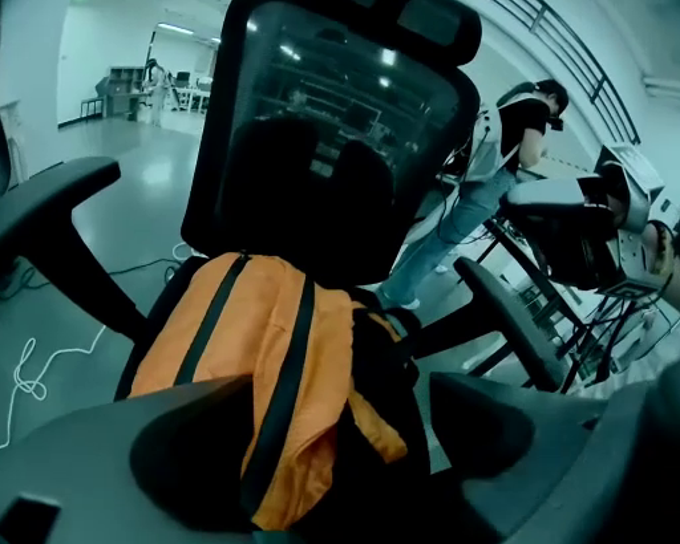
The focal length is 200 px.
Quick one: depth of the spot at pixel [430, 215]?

Estimated at 32.3 inches.

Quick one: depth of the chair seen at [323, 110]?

Estimated at 11.5 inches.

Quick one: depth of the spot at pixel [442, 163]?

Estimated at 14.6 inches.

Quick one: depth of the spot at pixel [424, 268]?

Estimated at 42.7 inches.

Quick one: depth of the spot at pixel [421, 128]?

Estimated at 13.1 inches.

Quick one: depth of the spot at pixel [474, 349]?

Estimated at 48.1 inches.

